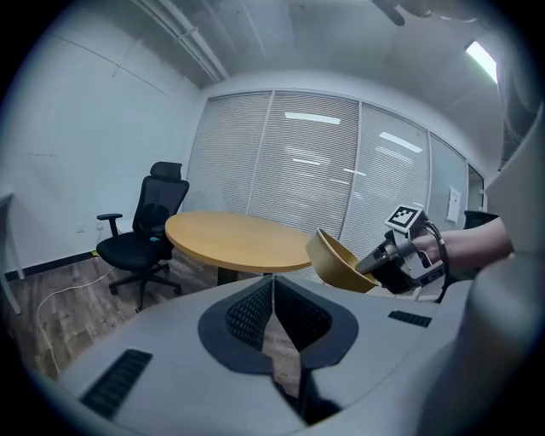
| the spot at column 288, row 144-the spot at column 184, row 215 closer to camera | spot at column 184, row 215 |
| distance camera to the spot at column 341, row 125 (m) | 1.27 |
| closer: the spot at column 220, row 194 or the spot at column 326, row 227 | spot at column 326, row 227 |
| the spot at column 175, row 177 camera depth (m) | 1.06 |
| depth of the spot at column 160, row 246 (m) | 0.79 |
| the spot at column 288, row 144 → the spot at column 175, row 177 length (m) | 1.29 |
